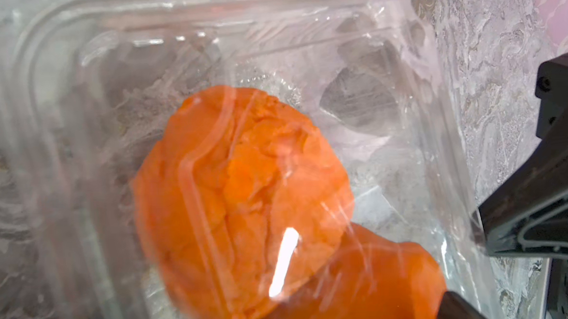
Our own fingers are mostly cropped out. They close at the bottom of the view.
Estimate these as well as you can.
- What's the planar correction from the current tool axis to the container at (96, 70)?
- Left by 68 mm, up by 51 mm
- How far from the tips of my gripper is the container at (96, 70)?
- About 100 mm
